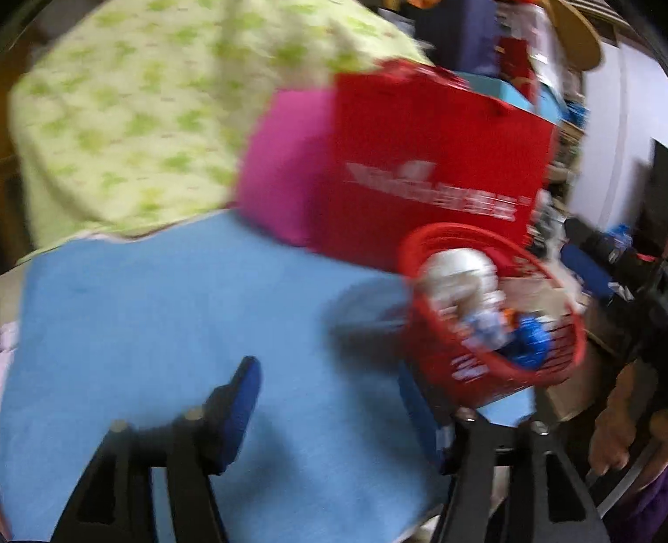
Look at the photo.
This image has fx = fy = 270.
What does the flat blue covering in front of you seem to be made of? Fabric
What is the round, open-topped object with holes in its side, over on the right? It is a red basket with assorted items inside.
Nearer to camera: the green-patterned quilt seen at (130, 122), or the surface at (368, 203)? From the camera's viewpoint, the closer of the green-patterned quilt seen at (130, 122) and the surface at (368, 203) is the surface at (368, 203).
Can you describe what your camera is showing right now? I see a blue-covered surface with pale patterned fabric, something bright pink, a red bag and a red basket of small items, with black gripper jaws in the foreground and clutter behind.
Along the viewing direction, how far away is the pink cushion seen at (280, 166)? The z-distance from the camera to the pink cushion seen at (280, 166) is 49.7cm.
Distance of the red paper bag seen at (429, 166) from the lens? In camera coordinates, the red paper bag seen at (429, 166) has a depth of 32.3cm.
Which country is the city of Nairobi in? Kenya
